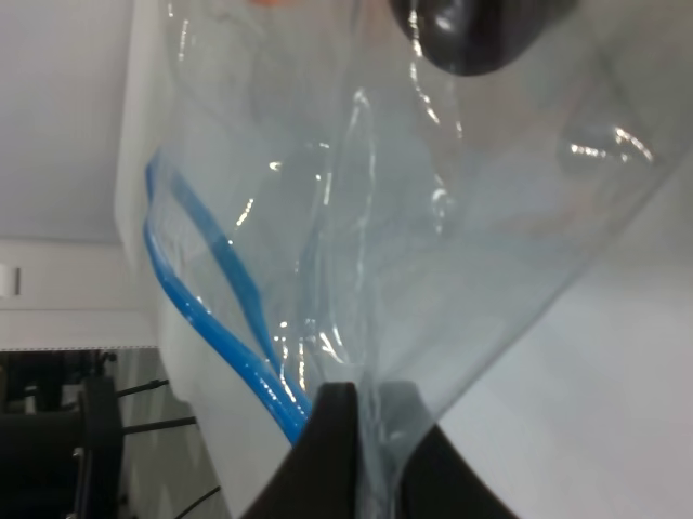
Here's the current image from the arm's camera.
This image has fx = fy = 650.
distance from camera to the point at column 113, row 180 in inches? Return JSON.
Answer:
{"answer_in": 36.9}
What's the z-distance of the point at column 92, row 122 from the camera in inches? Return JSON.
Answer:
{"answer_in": 35.0}
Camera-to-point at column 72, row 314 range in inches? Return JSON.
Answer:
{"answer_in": 61.8}
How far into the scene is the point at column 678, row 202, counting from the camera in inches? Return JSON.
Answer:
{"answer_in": 5.8}
